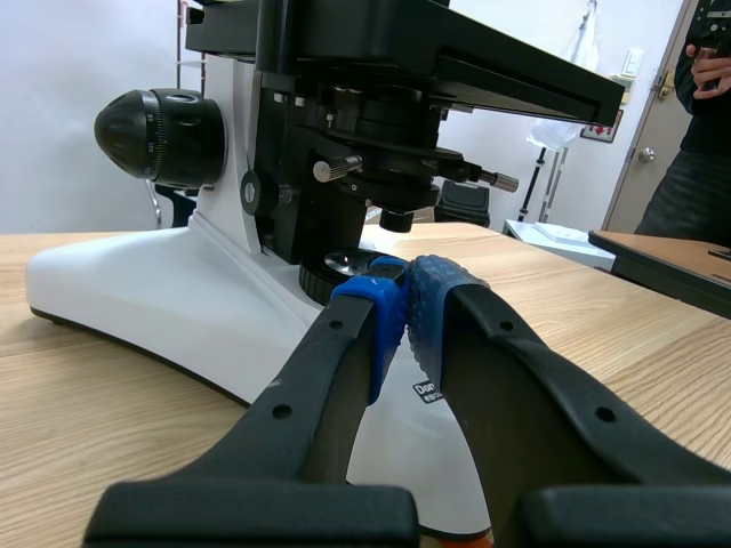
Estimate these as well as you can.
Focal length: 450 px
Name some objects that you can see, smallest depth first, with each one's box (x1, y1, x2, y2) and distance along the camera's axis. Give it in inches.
1. black and white microscope: [27, 0, 622, 538], 7.9 in
2. brown wooden desk: [0, 225, 731, 548], 8.5 in
3. brown wooden desk: [589, 232, 731, 319], 29.6 in
4. black chair: [155, 185, 198, 228], 48.1 in
5. white light switch: [621, 49, 644, 78], 103.4 in
6. beige door: [604, 0, 698, 233], 106.0 in

